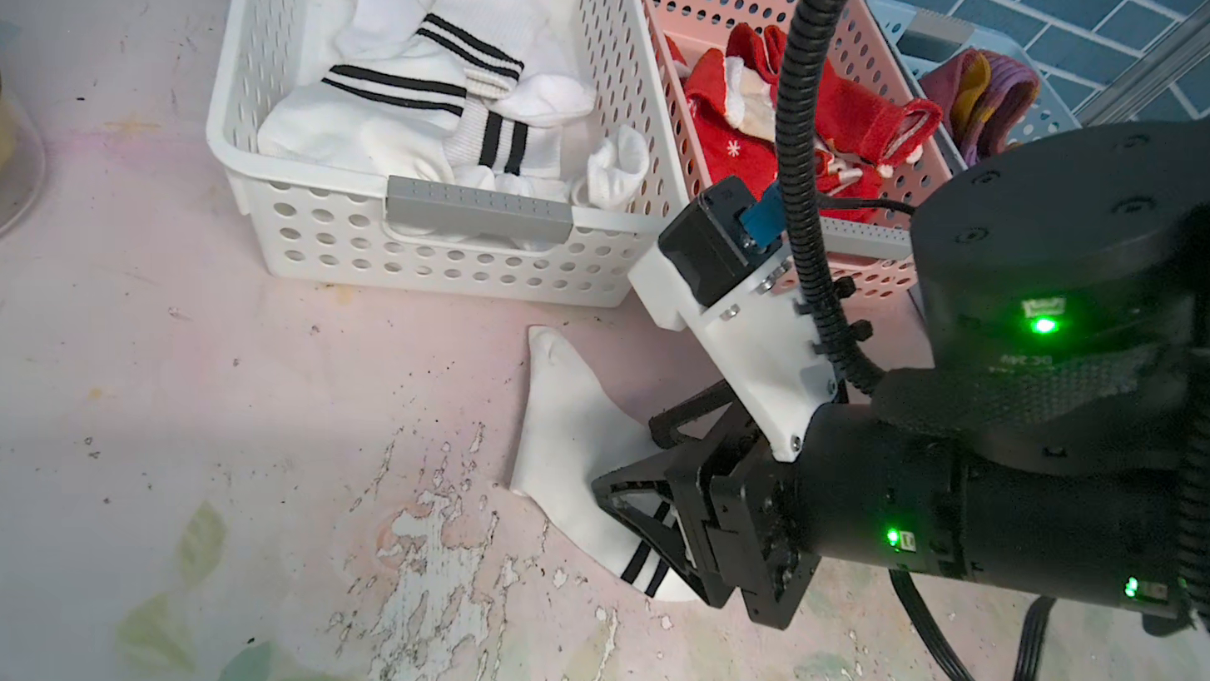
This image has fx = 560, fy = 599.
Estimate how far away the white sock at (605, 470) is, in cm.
31.0
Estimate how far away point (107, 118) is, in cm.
29.3
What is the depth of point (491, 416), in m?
0.292
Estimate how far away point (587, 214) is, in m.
0.262
